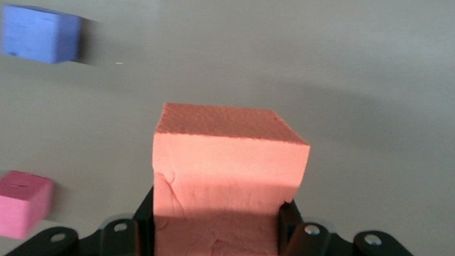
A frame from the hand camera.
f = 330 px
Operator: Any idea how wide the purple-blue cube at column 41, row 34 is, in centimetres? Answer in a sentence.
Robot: For the purple-blue cube at column 41, row 34, the width is 6.1 cm.
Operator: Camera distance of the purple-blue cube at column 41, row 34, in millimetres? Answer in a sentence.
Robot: The purple-blue cube at column 41, row 34 has a depth from the camera of 378 mm.
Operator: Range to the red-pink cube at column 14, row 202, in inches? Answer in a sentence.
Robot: Relative to the camera, the red-pink cube at column 14, row 202 sits at a depth of 16.5 in.
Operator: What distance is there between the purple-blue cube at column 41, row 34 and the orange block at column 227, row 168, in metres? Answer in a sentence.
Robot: The purple-blue cube at column 41, row 34 and the orange block at column 227, row 168 sit about 0.357 m from each other.
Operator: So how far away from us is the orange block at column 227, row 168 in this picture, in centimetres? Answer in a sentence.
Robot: From the viewpoint of this photo, the orange block at column 227, row 168 is 12.1 cm away.
